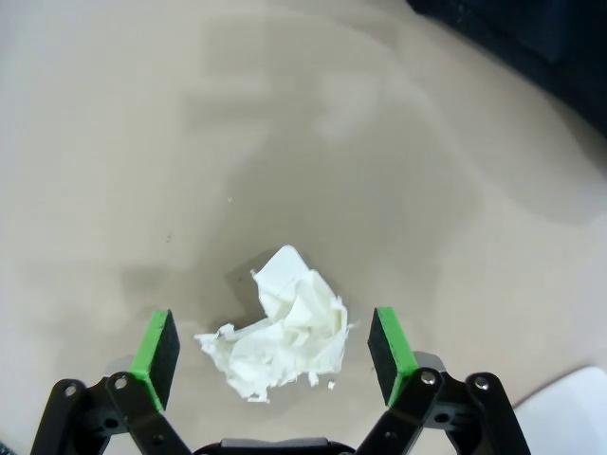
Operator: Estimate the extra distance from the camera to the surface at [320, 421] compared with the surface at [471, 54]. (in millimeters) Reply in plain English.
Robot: It's 72 mm deeper.
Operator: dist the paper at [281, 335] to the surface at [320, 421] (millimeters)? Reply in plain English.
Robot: About 94 mm.
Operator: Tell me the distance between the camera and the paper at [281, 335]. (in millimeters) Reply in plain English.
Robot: Its depth is about 139 mm.
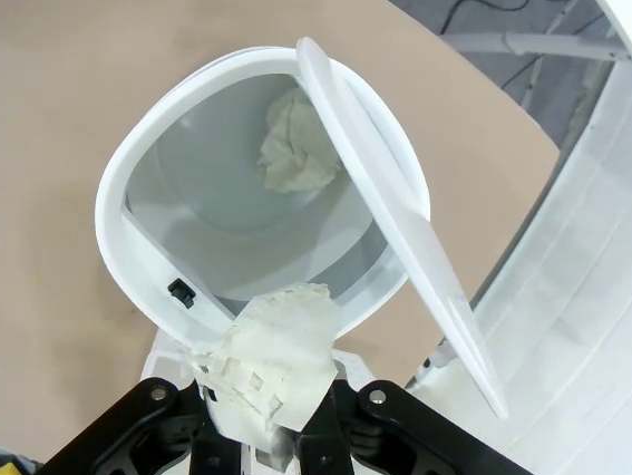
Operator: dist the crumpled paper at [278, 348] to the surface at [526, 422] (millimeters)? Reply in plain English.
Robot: About 1430 mm.
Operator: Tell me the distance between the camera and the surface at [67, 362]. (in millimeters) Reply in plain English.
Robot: Its depth is about 318 mm.
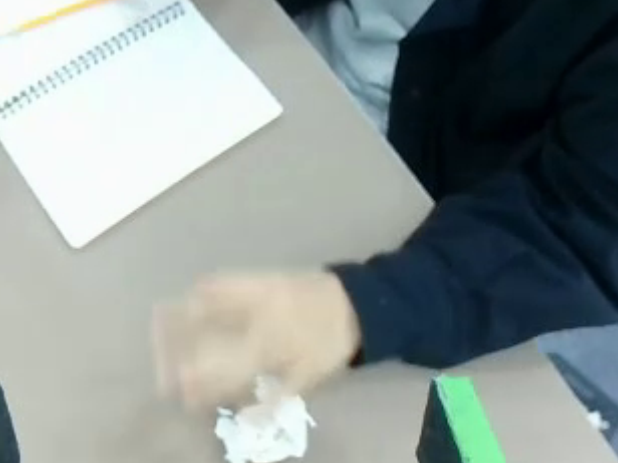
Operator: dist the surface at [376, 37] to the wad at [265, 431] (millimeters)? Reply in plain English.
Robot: About 464 mm.
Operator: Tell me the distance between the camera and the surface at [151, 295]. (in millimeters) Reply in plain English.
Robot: Its depth is about 551 mm.
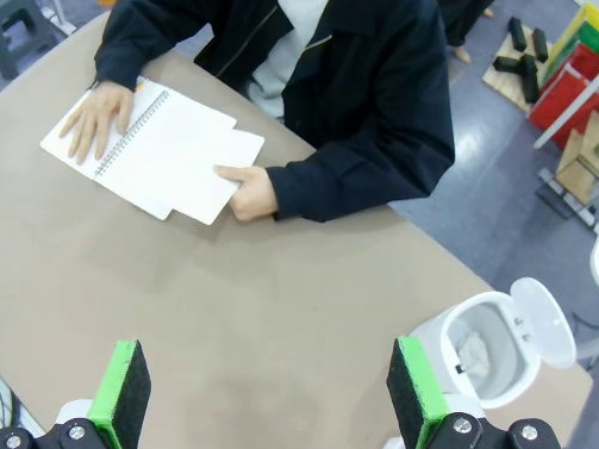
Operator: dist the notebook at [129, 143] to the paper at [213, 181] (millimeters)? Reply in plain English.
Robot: About 163 mm.
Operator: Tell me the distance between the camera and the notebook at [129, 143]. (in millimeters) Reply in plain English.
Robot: Its depth is about 669 mm.
